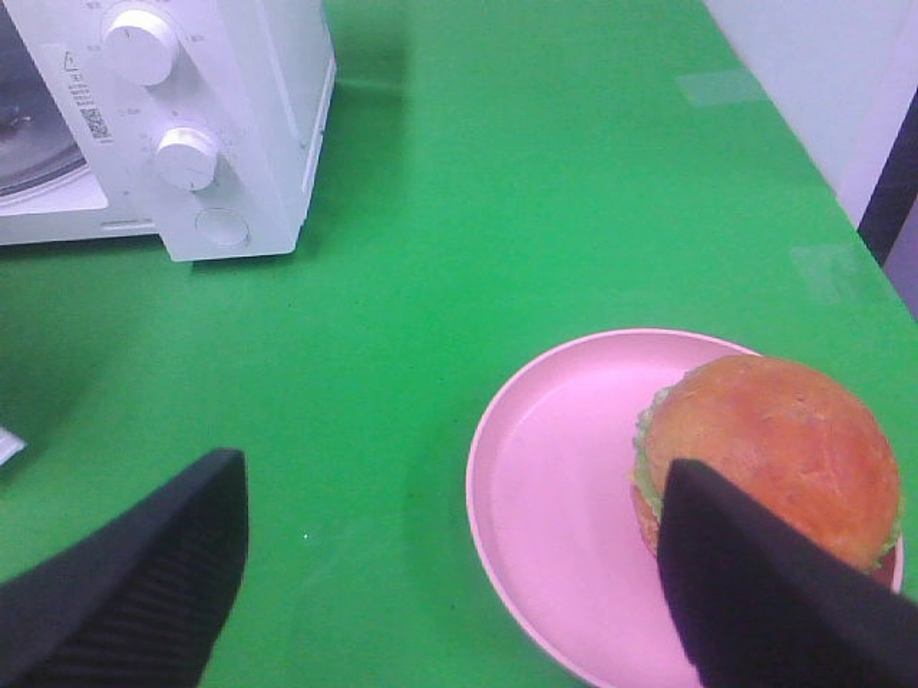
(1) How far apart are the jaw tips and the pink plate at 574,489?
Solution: about 28.8 centimetres
